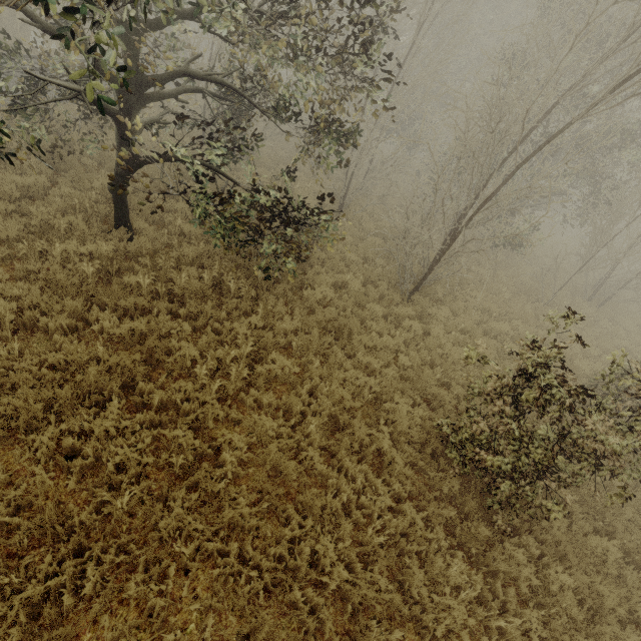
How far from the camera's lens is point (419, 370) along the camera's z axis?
7.88 metres

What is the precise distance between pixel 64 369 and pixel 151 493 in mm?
2543

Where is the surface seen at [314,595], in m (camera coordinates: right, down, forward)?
(-0.07, 3.29, 3.83)

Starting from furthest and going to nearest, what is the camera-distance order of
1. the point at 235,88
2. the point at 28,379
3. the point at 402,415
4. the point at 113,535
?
the point at 235,88
the point at 402,415
the point at 28,379
the point at 113,535

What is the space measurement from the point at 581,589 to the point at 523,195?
879 centimetres

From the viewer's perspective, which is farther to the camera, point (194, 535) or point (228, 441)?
point (228, 441)

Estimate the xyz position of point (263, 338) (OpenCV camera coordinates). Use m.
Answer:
(-1.16, 0.36, 6.54)

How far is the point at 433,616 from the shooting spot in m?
4.00

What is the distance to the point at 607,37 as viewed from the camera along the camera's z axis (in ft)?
32.3

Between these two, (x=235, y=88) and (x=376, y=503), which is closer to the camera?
(x=376, y=503)

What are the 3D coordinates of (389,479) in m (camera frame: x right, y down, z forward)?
(1.16, 2.68, 5.40)

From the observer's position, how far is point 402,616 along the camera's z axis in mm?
4242

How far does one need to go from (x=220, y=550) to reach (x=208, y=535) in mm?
242

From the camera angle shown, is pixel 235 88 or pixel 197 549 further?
pixel 235 88

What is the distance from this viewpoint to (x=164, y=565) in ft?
12.1

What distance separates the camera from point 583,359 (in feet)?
36.3

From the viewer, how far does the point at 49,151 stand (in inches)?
346

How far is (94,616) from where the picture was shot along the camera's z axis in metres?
3.40

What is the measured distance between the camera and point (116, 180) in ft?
24.3

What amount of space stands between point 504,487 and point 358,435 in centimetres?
223

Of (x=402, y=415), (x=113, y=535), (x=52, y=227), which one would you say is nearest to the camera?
(x=113, y=535)

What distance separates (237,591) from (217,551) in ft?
1.94

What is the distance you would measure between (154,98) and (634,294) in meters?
25.7
